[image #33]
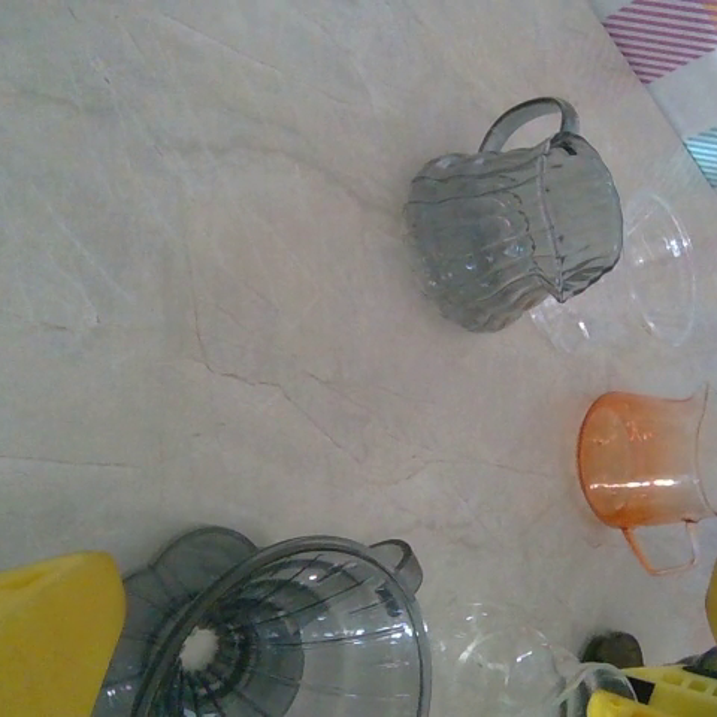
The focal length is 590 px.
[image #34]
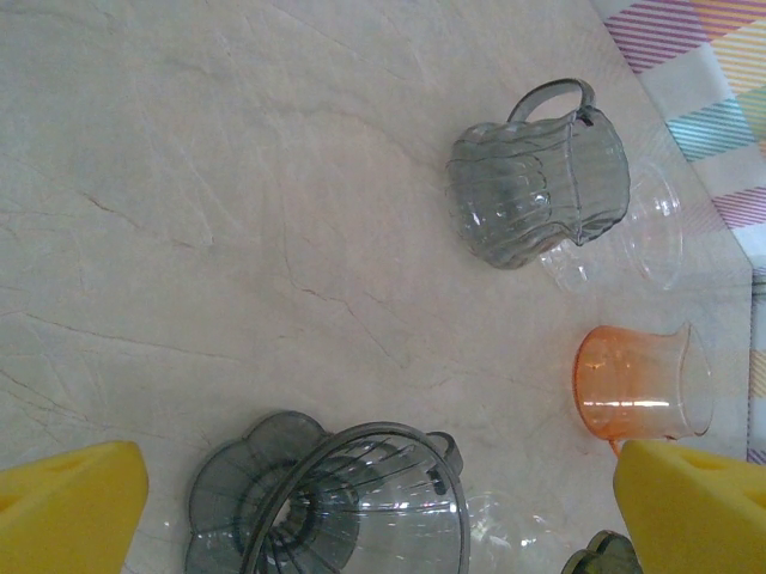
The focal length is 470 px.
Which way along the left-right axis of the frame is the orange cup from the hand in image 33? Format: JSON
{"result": "right"}
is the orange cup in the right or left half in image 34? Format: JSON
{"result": "right"}
